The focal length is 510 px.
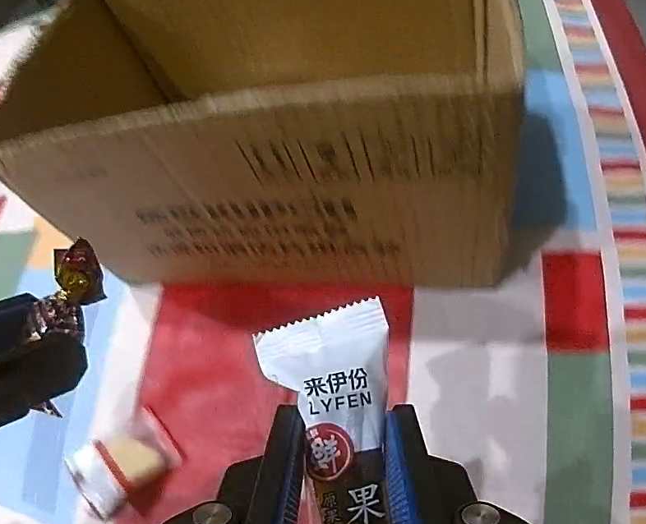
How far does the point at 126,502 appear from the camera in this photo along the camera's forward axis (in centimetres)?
25.3

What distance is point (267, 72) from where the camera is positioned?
1.065 feet

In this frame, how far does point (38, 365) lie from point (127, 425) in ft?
0.559

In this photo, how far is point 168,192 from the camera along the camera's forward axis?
20.4cm

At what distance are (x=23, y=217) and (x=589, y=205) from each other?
1.442 ft

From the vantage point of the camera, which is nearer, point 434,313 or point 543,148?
point 434,313

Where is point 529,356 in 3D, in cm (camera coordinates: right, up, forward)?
(10.5, -4.8, 24.1)

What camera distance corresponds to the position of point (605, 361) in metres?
0.228

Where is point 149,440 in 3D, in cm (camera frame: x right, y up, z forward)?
(-9.8, -10.0, 26.2)

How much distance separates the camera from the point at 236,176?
18.8cm

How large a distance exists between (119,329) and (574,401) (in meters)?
0.272

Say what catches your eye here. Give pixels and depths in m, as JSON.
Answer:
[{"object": "colourful tablecloth", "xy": [608, 367], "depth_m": 0.226}, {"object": "small wrapped snack", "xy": [123, 461], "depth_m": 0.247}, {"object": "long white-and-brown snack bar", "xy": [349, 482], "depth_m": 0.110}, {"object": "candy", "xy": [74, 285], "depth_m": 0.141}]

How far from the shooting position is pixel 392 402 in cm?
24.8

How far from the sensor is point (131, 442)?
10.12 inches

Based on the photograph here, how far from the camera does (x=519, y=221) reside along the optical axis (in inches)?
10.94

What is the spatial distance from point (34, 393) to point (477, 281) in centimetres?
20.9

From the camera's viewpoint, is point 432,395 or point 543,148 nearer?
point 432,395

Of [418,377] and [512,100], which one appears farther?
[418,377]
